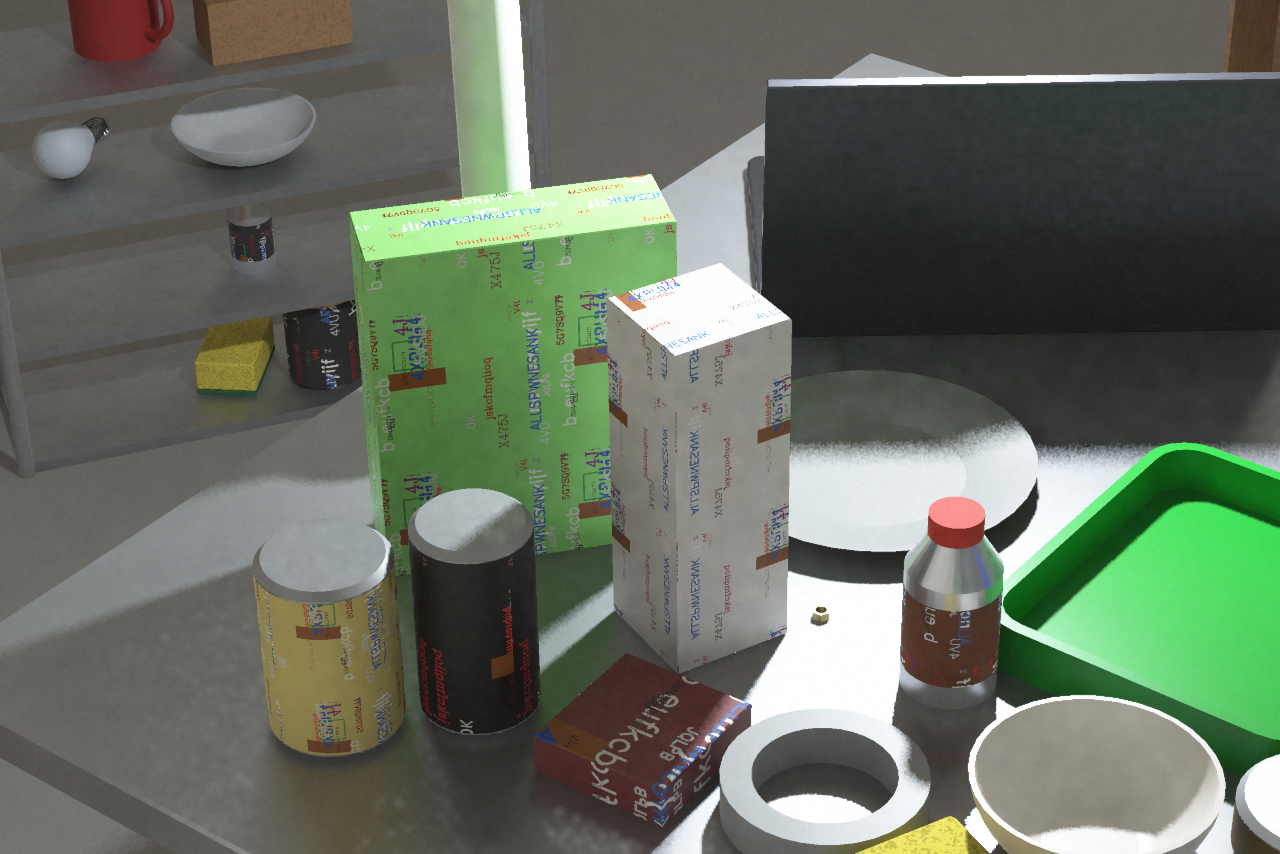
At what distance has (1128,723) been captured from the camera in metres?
1.481

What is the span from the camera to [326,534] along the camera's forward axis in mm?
1508

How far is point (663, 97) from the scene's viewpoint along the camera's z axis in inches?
144.07

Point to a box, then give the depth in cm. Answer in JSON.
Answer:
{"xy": [699, 464], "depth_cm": 151.3}

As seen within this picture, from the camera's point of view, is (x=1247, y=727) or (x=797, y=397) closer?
(x=1247, y=727)

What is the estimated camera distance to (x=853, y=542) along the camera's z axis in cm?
165.9

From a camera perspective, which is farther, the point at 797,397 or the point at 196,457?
the point at 196,457

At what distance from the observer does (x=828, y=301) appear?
1.853 m

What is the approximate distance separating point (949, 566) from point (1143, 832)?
0.171 metres

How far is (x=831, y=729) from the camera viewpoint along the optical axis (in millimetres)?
1503

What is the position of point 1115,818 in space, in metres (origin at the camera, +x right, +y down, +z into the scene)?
(0.244, 0.201, 1.469)

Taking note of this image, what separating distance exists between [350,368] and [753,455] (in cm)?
157.0

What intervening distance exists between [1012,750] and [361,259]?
1.437 feet

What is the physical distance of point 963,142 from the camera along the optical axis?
68.71 inches

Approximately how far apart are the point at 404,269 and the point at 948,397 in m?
0.404

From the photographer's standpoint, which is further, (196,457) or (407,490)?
(196,457)

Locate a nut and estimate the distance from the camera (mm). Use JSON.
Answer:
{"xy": [821, 613], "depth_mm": 1618}

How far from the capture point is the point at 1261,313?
186.6 cm

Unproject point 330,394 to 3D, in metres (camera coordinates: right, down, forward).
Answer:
(-0.331, -0.035, 3.054)
